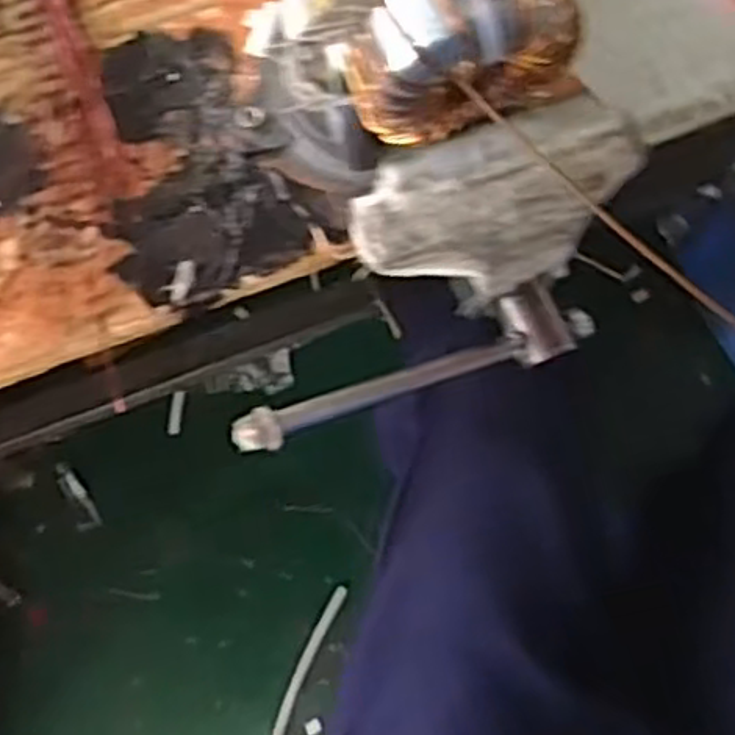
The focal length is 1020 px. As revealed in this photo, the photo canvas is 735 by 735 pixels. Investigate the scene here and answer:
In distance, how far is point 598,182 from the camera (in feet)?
1.180

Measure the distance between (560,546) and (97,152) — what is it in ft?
1.069

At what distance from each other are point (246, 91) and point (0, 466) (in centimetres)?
81.0

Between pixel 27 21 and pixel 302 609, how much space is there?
78.7 centimetres

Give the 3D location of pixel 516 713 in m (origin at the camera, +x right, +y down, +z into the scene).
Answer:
(0.073, 0.167, 0.538)

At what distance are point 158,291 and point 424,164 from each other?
16.9 centimetres

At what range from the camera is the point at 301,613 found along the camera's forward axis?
1146 mm

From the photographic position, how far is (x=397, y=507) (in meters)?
0.616

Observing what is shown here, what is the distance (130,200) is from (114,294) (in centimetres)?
4.6

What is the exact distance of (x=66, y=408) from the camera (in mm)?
1129

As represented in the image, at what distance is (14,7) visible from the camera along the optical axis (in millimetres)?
499

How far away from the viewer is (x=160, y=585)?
3.845 feet

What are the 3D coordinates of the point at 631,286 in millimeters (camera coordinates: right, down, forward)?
(330, -105, 1286)

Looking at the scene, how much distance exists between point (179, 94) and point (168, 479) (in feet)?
2.520

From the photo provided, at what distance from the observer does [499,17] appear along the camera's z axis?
0.297m

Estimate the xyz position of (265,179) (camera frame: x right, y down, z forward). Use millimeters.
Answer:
(-49, -91, 483)

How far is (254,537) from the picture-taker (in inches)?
46.49

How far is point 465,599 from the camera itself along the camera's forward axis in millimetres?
553
